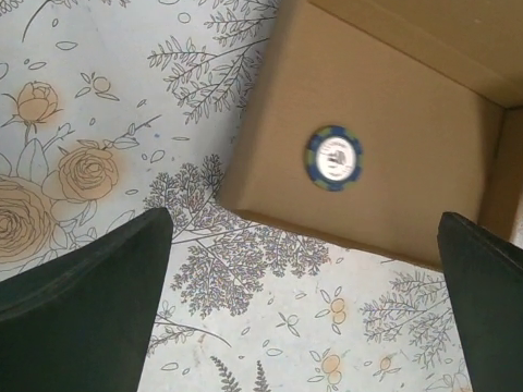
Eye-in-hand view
Q1. What lateral correction lines the TCP up with the blue poker chip?
A1. 1.5 cm to the right

Q2. Would the gripper have to move left or right to meet the box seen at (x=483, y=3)?
[A] left
[B] right
A2. B

Q3. Along the gripper's pointing direction, how far is the fingertip plane from the blue poker chip?
[A] 10.3 cm
[B] 5.6 cm
[C] 3.1 cm
[D] 18.8 cm
A3. A

Q4. Along the direction of approach, how far does the box lie ahead of the tips?
[A] 12.4 cm
[B] 23.1 cm
A4. A

